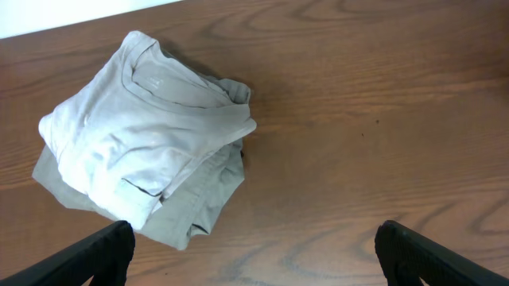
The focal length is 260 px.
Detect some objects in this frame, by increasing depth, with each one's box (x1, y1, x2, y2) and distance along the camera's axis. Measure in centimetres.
white cloth: [39, 32, 256, 230]; 31.0 cm
gray cloth: [33, 140, 244, 250]; 34.6 cm

